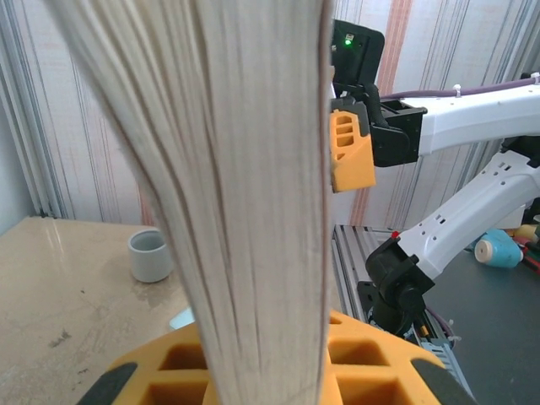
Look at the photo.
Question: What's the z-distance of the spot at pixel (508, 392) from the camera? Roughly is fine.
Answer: approx. 18 inches

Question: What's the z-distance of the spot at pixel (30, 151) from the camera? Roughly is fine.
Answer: approx. 29 inches

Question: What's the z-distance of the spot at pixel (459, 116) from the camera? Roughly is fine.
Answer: approx. 14 inches

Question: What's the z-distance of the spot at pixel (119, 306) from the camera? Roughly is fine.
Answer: approx. 21 inches

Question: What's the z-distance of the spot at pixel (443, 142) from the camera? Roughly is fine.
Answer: approx. 14 inches

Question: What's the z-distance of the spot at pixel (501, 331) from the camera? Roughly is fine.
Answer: approx. 22 inches

